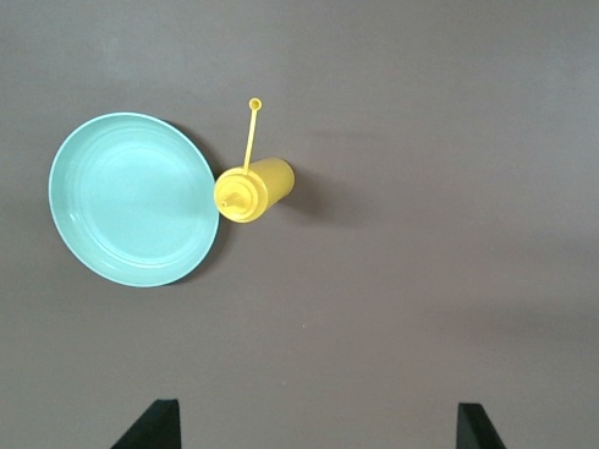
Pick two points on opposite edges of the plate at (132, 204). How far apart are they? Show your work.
Actual size: about 19.9 cm
Edge pixels: (133, 113), (133, 285)
Size in the image = 285 - 113 = 172 px
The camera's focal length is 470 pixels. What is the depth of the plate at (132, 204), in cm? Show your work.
Depth = focal length * actual size / size in the image = 470 * 19.9 / 172 = 54.4 cm
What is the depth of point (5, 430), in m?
0.641
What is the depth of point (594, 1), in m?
0.483
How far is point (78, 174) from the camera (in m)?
0.544
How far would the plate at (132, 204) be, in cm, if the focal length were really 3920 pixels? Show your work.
Depth = focal length * actual size / size in the image = 3920 * 19.9 / 172 = 453.5 cm
